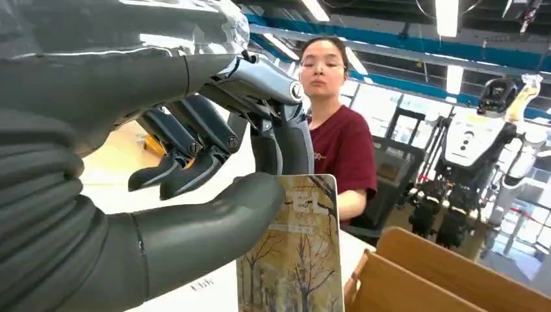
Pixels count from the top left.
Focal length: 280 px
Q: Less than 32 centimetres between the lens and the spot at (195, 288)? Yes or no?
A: yes
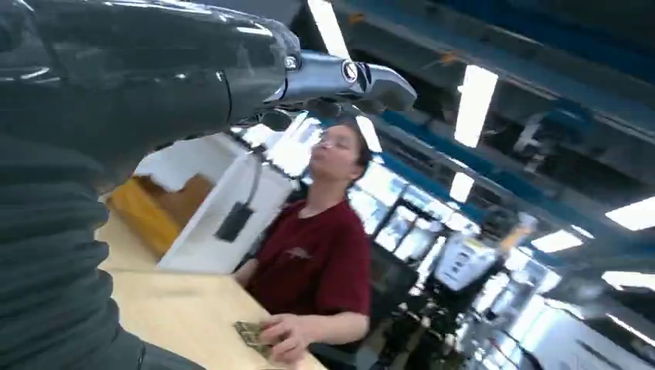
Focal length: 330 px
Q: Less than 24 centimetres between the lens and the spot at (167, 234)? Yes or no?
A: no
